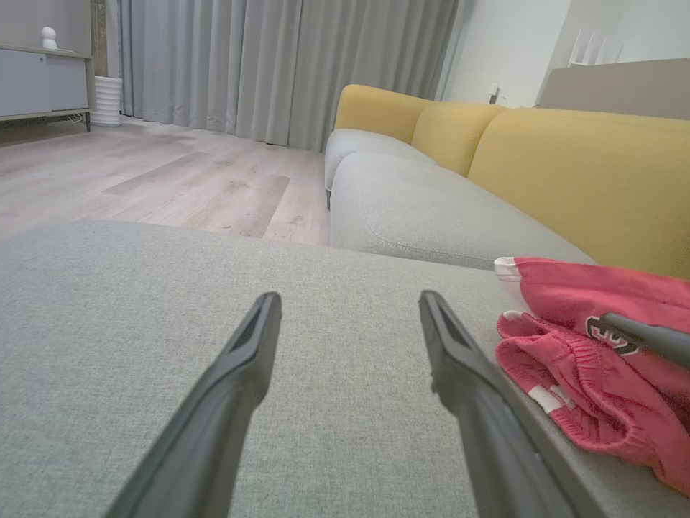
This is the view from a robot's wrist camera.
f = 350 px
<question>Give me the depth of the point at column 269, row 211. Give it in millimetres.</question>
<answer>1689</answer>
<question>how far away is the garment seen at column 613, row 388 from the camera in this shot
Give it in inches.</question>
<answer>8.1</answer>
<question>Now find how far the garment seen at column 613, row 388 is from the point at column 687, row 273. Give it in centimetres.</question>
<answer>67.1</answer>
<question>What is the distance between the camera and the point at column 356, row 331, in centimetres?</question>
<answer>28.5</answer>
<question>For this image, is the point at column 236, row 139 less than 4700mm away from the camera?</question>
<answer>yep</answer>
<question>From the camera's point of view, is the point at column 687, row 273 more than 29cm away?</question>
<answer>yep</answer>
